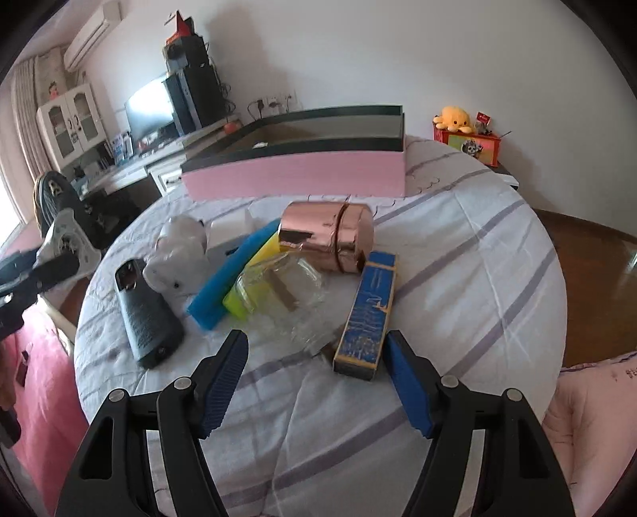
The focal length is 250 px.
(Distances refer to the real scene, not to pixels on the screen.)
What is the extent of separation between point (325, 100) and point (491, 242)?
1.291m

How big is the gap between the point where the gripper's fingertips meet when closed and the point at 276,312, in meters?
0.026

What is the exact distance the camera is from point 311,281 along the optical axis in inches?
5.34

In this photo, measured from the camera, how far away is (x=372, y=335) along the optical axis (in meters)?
0.106

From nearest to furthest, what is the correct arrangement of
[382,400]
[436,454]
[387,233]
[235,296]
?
[436,454]
[382,400]
[235,296]
[387,233]

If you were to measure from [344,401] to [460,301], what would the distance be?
3.40 inches

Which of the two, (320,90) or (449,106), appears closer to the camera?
(449,106)

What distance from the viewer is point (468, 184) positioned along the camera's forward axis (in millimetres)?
215

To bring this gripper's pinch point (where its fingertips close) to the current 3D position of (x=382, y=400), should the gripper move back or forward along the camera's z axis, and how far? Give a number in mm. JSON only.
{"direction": "back", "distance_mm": 32}

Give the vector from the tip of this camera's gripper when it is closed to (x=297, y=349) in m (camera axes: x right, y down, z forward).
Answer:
(-0.010, 0.005, -0.002)

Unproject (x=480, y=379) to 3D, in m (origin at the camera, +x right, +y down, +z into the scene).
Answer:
(0.081, 0.052, 0.090)

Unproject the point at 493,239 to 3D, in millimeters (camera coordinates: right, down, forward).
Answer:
(140, -26, 154)

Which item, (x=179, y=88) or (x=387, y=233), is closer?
(x=387, y=233)

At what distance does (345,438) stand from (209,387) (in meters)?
0.061

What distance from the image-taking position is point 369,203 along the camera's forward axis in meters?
0.216

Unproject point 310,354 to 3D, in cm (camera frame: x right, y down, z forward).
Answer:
(-0.2, 4.3, 12.4)

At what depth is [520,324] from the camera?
0.103 metres

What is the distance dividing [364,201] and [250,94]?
1375 mm

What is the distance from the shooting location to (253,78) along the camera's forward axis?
1033 millimetres

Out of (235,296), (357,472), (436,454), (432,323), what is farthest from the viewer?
(235,296)

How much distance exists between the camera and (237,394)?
0.112 meters

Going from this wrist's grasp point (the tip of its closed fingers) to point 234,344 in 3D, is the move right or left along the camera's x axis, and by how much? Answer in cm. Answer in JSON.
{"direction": "left", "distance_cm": 3.6}

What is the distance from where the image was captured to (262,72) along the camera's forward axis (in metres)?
0.998

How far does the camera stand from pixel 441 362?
10.3 centimetres

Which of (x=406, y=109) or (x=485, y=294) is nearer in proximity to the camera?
(x=485, y=294)

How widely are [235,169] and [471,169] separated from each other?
0.288m

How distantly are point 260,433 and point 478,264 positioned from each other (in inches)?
6.50
